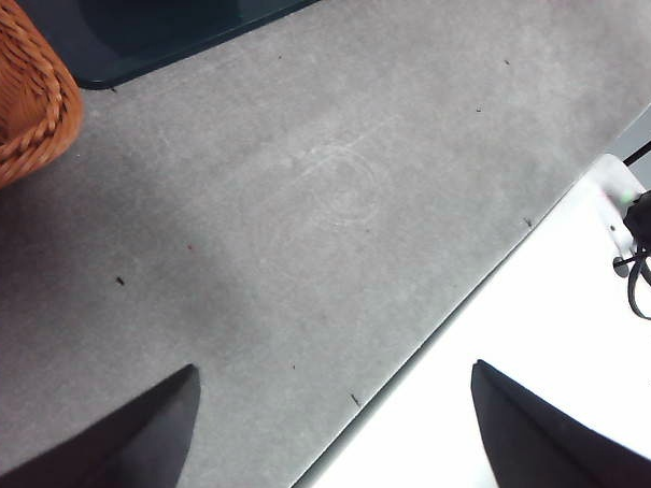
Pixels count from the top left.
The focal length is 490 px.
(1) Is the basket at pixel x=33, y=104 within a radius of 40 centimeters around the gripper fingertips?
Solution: yep
